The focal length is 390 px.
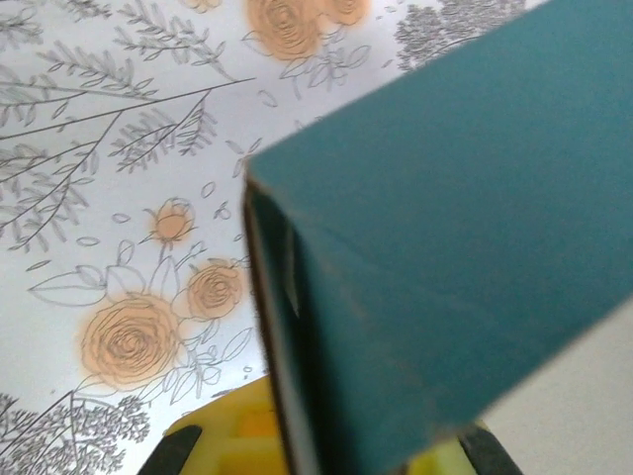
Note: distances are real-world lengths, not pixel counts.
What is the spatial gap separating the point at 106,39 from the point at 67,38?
1.3 centimetres

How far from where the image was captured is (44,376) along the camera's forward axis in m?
0.15

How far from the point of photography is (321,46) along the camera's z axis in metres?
0.21

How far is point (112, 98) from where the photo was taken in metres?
0.16

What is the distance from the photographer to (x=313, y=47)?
20.6cm

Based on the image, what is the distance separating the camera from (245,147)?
19.0 cm

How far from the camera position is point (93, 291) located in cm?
15.9

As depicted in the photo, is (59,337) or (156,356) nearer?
(59,337)

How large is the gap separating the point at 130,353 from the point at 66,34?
0.13 meters

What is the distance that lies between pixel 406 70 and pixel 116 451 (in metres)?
0.26

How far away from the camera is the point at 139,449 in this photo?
17.5 centimetres

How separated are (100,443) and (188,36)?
7.23 inches

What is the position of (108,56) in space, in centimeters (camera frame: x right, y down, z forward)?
(-8.6, -7.4, 15.5)

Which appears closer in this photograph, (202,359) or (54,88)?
(54,88)

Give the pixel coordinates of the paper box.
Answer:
[445, 248]

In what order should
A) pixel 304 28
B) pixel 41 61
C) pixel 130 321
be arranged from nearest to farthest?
pixel 41 61 → pixel 130 321 → pixel 304 28

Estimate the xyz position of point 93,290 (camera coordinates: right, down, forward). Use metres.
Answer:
(-0.094, 0.022, 0.159)

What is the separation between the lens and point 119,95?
0.16 meters
